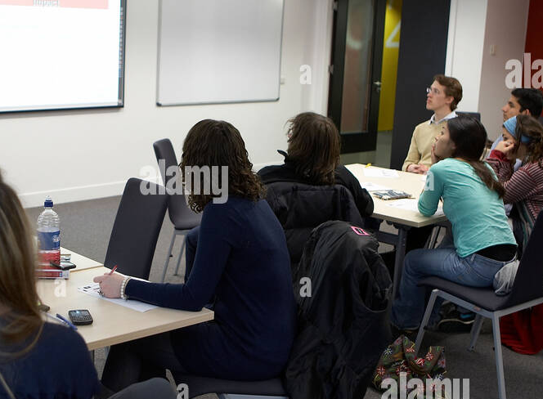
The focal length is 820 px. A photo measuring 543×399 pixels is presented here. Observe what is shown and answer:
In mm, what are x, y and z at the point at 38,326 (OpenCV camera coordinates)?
(-468, 255, 1611)

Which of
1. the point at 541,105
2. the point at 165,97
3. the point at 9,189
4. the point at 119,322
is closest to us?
the point at 9,189

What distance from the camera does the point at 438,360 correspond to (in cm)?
409

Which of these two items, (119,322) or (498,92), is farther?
(498,92)

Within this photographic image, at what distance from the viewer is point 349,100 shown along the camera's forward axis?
10413 mm

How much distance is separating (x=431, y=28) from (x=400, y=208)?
15.6ft

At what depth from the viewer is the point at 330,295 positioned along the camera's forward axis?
8.59 feet

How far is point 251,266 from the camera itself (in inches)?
103

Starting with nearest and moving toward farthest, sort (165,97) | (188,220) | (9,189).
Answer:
(9,189), (188,220), (165,97)

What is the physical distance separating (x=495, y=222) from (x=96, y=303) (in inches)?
84.4

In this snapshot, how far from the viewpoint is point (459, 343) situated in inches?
182

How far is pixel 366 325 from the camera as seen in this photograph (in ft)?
8.50

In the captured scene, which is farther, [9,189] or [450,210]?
[450,210]

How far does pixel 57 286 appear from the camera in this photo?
281 cm

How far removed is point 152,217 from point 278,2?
20.8 feet

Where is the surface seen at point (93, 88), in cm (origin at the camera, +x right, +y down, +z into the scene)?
(-166, -104, 760)

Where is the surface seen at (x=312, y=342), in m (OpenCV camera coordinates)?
(0.13, 0.46, 2.65)

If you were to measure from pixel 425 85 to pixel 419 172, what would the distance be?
330 cm

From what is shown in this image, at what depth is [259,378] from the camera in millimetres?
2708

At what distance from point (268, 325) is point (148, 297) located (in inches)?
15.7

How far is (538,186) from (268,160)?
5.49 metres

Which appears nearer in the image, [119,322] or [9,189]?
[9,189]

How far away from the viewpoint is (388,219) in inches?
170
